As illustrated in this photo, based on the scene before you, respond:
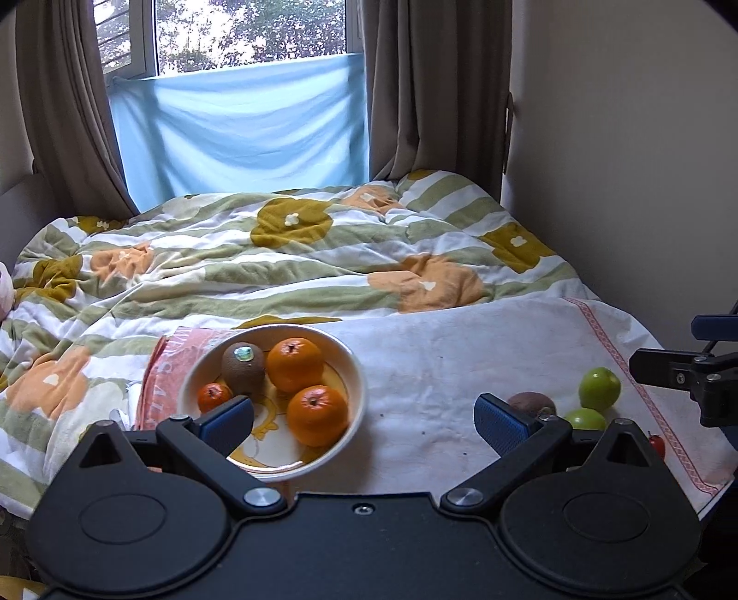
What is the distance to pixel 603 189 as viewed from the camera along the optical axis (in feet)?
2.815

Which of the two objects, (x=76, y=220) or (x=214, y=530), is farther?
(x=76, y=220)

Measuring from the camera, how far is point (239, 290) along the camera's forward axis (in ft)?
2.748

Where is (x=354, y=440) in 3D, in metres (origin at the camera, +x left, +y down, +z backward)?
(0.009, 0.119, -0.329)

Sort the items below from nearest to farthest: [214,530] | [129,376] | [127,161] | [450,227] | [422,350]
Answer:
1. [214,530]
2. [422,350]
3. [129,376]
4. [450,227]
5. [127,161]

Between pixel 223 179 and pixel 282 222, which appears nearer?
pixel 282 222

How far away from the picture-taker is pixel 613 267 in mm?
887

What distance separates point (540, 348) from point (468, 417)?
0.164 meters

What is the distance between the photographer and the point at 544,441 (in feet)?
0.266

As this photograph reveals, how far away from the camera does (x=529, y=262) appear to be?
0.886m

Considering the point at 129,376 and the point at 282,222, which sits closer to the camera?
the point at 129,376

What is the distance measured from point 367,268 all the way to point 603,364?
2.046 ft

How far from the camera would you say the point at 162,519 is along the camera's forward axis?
1.95 inches

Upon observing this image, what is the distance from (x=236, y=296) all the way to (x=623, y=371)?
827 mm

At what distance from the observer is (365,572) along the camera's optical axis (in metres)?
0.045

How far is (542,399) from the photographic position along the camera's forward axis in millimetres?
316

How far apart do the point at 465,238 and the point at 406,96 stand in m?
0.620

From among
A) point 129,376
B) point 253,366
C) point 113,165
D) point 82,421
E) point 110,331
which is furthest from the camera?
point 113,165

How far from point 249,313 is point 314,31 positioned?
1.274 m

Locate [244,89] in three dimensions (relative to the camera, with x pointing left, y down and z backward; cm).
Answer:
(51.1, -99.3, -117.1)

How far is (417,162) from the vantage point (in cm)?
124.0

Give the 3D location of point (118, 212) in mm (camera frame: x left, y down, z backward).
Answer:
(1116, -496, -1220)
